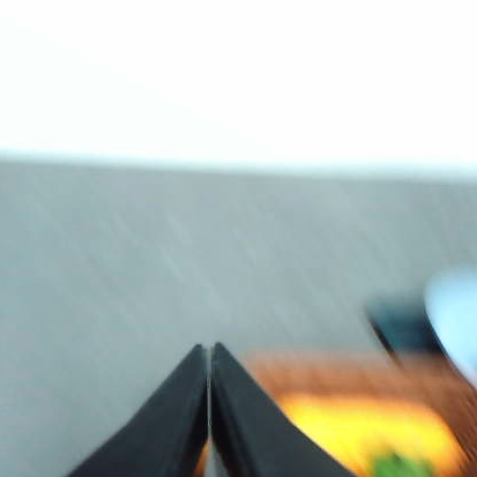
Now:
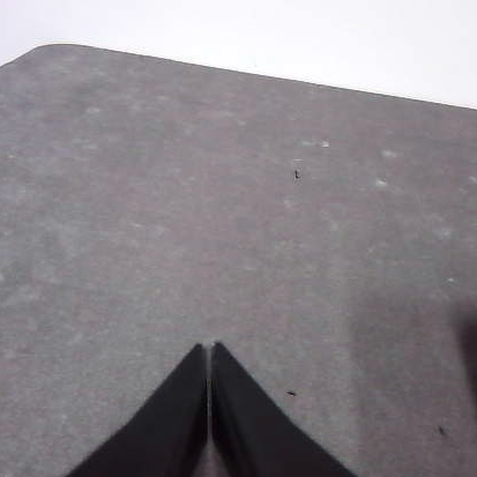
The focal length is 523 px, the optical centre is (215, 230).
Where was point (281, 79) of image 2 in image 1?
[89, 158]
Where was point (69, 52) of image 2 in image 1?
out of view
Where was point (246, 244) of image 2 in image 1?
[54, 361]
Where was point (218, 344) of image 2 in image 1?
on the gripper
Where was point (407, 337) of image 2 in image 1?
hidden
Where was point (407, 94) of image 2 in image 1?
[200, 159]
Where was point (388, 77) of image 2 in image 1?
[182, 148]
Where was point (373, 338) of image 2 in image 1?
hidden
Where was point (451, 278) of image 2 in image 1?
hidden
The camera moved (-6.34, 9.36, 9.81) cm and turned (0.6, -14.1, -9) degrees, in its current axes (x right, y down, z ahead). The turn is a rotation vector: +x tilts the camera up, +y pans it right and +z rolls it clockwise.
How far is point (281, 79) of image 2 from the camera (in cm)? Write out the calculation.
In image 1: (89, 158)
Lens distortion: small
Without the rotation = (89, 158) rotated by (-0.6, 14.1, 9) degrees = (232, 157)
Parallax in y = 157 - 79 = 78 px
Pixels from centre = 157 - 230 = -73 px
Depth = (focal length · move down - pixels from centre · move ahead) / parallax = (523 · 9.36 - (-73) · 9.81) / 78 = (4895.28 - (-716.13)) / 78 = 5611.41 / 78 = 71.9 cm
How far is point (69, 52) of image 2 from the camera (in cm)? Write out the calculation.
In image 1: out of view, so can't triangulate
Estimated depth ≈ 71.3 cm
